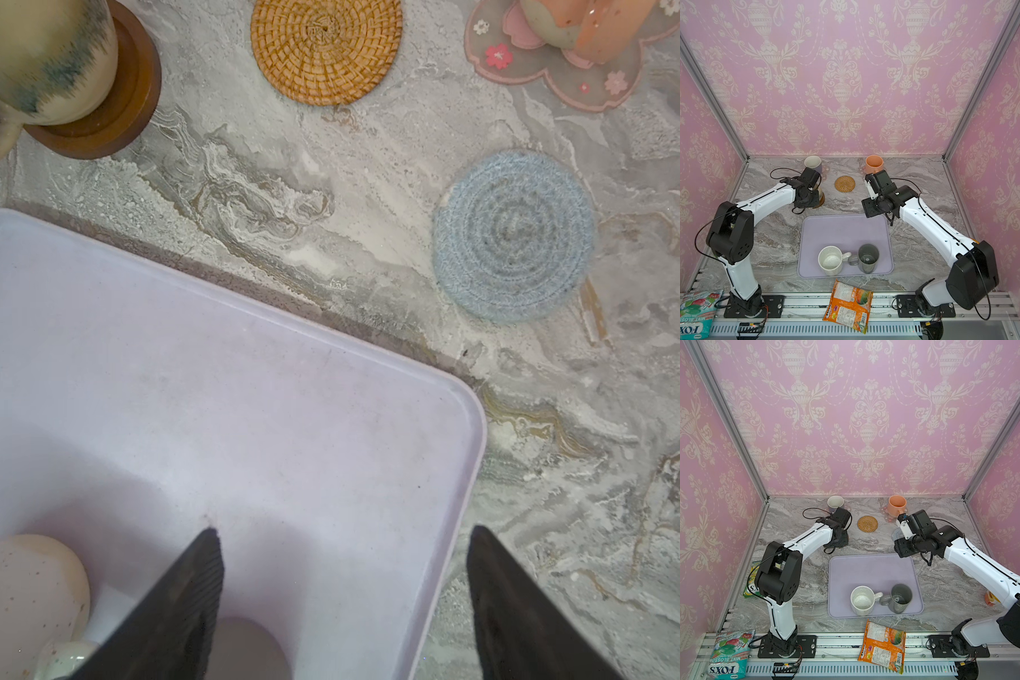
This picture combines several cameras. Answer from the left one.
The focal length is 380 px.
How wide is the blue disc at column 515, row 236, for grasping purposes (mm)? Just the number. 104
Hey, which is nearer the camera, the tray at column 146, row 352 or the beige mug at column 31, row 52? beige mug
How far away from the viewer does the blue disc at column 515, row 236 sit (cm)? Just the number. 25.3
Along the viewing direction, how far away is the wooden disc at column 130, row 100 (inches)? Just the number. 10.6
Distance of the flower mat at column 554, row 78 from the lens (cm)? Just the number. 26.3
